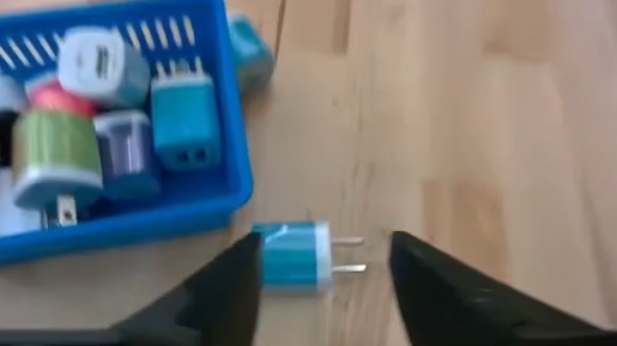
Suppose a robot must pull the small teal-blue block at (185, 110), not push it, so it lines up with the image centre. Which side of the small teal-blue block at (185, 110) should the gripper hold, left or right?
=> Right
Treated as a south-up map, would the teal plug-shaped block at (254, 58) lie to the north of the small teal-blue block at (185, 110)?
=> No
